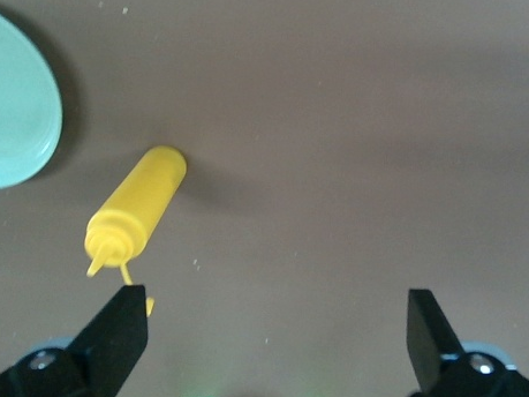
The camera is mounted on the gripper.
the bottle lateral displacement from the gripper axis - left: 13.1 centimetres
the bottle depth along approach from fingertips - 20.6 centimetres
